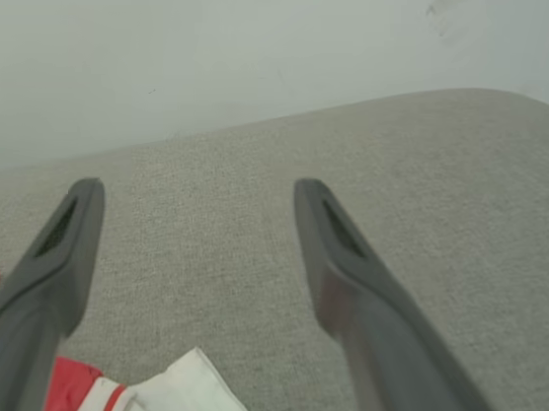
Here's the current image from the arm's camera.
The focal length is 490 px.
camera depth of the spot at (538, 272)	0.259 m.
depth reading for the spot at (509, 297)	0.246 m.
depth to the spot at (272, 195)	0.325 m.
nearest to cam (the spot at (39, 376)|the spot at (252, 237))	The spot at (39, 376).
